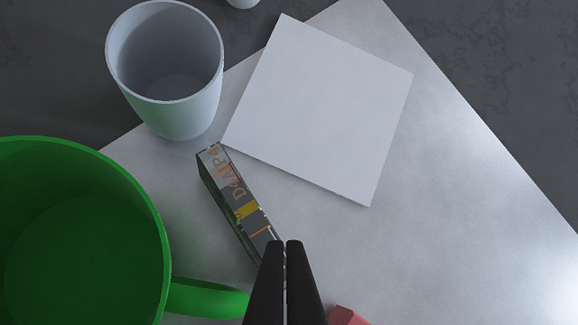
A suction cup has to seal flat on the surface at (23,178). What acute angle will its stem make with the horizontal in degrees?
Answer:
6 deg
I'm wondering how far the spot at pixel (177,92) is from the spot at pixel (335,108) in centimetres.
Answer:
9.2 cm
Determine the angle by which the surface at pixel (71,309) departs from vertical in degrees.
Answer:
90 deg
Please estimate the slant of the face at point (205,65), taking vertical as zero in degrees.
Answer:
4 deg
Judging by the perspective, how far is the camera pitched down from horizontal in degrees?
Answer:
73 deg
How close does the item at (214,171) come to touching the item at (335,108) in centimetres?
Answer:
1.2 cm
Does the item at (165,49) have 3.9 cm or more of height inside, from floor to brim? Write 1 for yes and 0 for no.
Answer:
1
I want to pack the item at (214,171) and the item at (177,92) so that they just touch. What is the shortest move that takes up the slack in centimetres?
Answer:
1.7 cm
